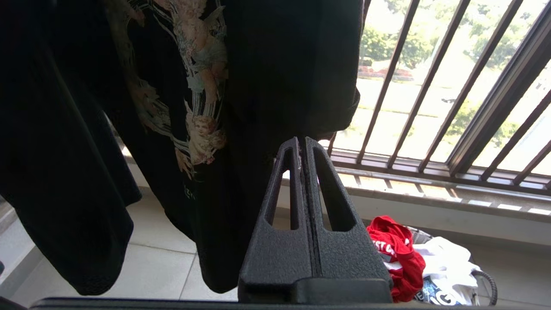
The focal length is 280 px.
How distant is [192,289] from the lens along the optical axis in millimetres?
1075

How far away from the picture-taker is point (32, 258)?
107.1cm

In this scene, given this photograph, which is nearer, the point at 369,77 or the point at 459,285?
the point at 459,285

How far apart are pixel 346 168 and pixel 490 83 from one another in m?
0.562

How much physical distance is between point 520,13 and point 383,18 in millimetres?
360

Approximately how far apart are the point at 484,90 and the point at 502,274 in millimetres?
807

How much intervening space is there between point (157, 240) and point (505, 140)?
1.450 m

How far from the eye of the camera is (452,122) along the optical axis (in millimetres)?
1040

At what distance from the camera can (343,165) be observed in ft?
3.770

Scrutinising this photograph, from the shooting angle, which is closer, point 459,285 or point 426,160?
point 459,285

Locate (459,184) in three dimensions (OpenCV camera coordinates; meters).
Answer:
(0.755, 0.105, 1.135)

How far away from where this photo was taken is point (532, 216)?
1.093 m

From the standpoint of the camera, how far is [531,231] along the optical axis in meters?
1.170

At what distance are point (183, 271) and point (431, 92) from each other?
114.2 cm

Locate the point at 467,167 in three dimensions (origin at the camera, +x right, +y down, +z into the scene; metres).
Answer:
(0.776, 0.036, 1.120)

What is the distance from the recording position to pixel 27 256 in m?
1.047

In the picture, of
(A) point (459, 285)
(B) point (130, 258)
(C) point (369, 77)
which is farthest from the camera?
(B) point (130, 258)

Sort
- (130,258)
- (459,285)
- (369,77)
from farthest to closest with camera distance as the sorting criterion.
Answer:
(130,258) → (369,77) → (459,285)

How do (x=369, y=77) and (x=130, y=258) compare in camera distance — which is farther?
(x=130, y=258)

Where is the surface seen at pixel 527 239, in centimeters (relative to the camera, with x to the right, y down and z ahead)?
(110.4, 35.6, 121.5)

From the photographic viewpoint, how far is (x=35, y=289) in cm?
103.8

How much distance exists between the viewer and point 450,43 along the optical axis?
82.3 centimetres

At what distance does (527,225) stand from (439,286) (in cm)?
68.7
